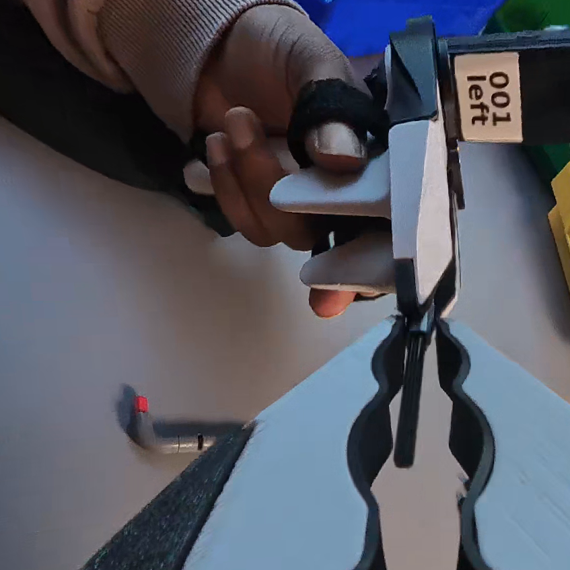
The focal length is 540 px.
Is the red pin at (141,405) nearer the camera than pixel (350,552) is?
(A) No (B) Yes
Answer: A
Please report the distance between the lens and pixel (396,245).
(A) 5.7 centimetres (B) 9.2 centimetres (C) 14.9 centimetres
Answer: C
Estimate, in the real 3D scene, the distance from the red pin at (141,405) to pixel (565,186).
(A) 80.2 centimetres (B) 18.5 centimetres (C) 38.6 centimetres (D) 8.9 centimetres
Answer: C
Estimate the true distance between pixel (340,239) and pixel (390,276).
(A) 2.8 centimetres (B) 4.6 centimetres
Answer: B
